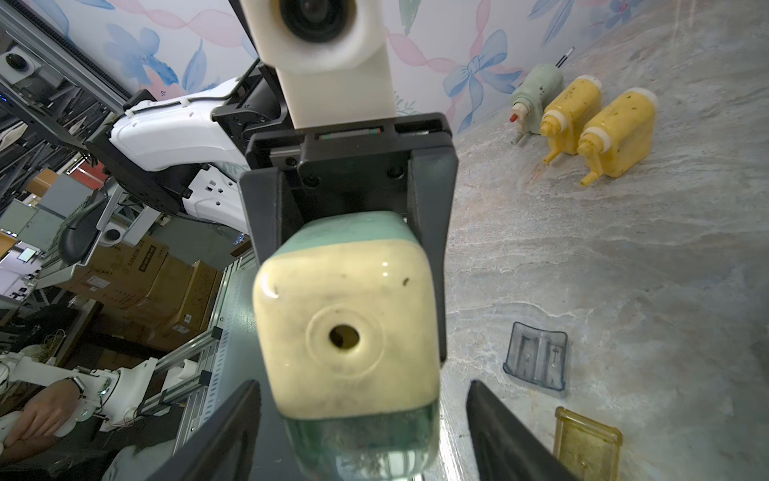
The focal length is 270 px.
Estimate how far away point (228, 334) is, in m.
0.716
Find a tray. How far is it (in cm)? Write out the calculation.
Pixel: (537, 358)
Endpoints: (532, 383), (545, 331)
Apparent span = √((545 - 532)² + (383 - 331)²) = 54 px
True span ≈ 6.0 cm
Depth = focal length · true span / apparent span = 270 · 6.0 / 54 = 30.0 cm
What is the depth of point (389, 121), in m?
0.126
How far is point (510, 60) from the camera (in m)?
0.590
